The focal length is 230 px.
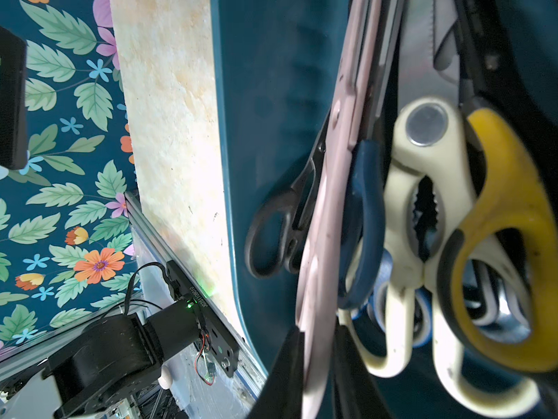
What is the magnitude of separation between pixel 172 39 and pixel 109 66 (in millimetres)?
268

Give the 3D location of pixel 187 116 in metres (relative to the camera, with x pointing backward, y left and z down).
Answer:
(-0.258, 0.095, -0.092)

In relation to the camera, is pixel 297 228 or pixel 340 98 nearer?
pixel 340 98

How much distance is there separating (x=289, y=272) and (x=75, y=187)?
1.736ft

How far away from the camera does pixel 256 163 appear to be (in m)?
0.116

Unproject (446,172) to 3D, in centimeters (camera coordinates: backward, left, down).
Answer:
(-7.3, -5.6, -1.2)

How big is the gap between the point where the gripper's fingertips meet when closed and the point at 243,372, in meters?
0.279

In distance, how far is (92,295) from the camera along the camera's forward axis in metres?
0.624

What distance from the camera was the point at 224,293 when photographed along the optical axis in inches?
12.05

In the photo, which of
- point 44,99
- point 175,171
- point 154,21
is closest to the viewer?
point 154,21

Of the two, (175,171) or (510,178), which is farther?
(175,171)

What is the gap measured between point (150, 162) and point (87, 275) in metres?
0.391

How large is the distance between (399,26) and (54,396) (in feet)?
1.319

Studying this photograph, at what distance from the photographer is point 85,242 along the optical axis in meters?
0.554

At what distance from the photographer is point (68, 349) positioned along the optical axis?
28.6 cm

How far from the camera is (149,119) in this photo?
13.11 inches

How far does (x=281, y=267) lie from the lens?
0.139 m

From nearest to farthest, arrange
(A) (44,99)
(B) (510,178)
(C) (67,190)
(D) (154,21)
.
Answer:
(B) (510,178)
(D) (154,21)
(A) (44,99)
(C) (67,190)

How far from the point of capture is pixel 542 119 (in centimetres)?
7.0

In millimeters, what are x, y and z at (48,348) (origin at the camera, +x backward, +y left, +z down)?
(-599, 518, 294)

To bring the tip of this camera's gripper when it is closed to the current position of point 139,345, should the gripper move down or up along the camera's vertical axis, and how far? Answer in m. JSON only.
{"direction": "down", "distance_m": 0.109}

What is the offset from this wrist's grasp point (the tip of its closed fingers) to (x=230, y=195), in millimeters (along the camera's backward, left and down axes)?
(-18, 33, -56)

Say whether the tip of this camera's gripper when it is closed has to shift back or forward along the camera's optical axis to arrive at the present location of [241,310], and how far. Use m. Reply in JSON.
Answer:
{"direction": "forward", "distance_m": 0.034}

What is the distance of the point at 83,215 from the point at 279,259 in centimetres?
55.2

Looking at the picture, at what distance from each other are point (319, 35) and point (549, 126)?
0.098m

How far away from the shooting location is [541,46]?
0.067 m

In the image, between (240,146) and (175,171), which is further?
(175,171)
